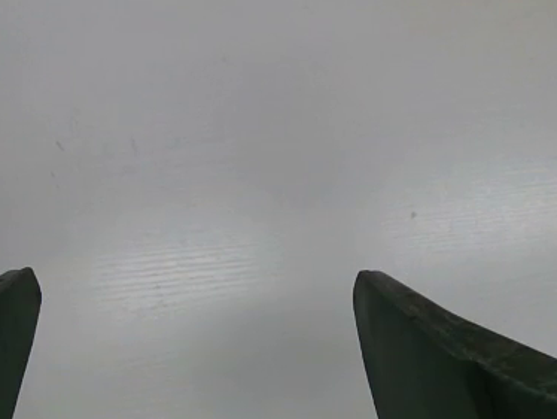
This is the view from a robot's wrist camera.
Give the depth of the surface at column 335, row 404 relative to the camera. -> 0.394m.
If I drew a straight line from the surface at column 335, row 404 to the surface at column 54, row 354, how long would it be? -> 0.196m.
Compute the depth of the surface at column 46, row 42 in camera coordinates. -> 0.421m.
